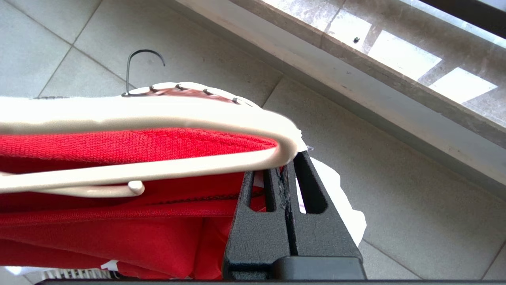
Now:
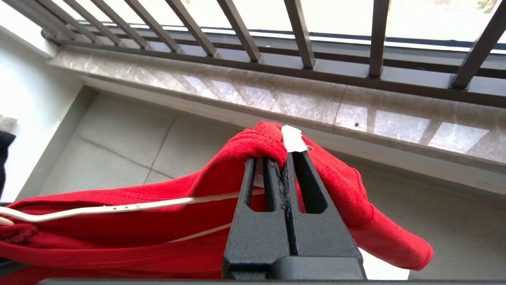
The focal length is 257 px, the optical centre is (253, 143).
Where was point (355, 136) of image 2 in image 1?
[347, 57]
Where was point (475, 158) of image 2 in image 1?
[487, 121]
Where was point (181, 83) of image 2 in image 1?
out of view
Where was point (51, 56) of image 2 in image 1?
out of view
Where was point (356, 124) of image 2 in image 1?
[356, 40]
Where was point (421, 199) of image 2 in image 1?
[384, 153]
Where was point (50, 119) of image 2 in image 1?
out of view
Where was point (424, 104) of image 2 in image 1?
[453, 34]
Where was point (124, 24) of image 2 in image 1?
out of view
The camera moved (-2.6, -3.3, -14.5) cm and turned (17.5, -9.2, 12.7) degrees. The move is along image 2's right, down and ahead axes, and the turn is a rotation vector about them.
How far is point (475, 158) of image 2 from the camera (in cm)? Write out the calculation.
Match in image 1: (487, 121)
Lens distortion: too large to triangulate
Depth by eye: about 41.9 cm
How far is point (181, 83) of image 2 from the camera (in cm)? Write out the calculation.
Match in image 1: out of view, so can't triangulate
Depth by eye: about 73.8 cm
